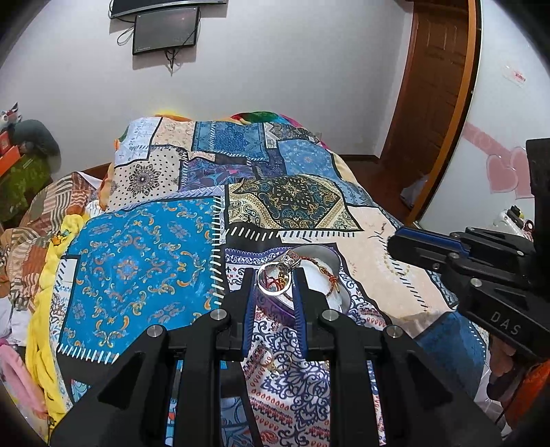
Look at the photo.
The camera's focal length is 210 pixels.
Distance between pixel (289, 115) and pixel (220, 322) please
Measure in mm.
1670
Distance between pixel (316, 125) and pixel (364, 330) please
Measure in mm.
1828
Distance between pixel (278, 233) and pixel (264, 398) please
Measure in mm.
215
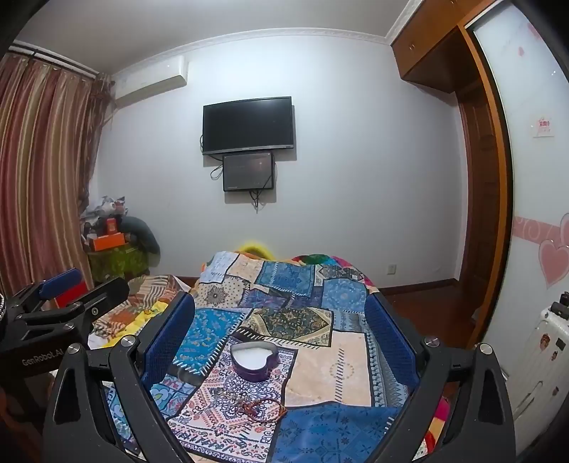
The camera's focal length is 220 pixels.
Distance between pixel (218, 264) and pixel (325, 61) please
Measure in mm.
1848
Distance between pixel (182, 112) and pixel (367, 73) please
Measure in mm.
1678
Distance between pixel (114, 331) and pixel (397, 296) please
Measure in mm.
2113
